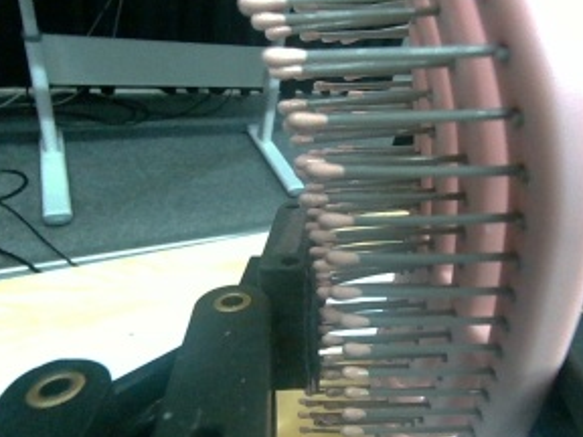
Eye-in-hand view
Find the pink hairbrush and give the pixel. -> 476,229
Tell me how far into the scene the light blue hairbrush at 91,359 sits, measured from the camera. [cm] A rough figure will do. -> Light blue hairbrush not visible.
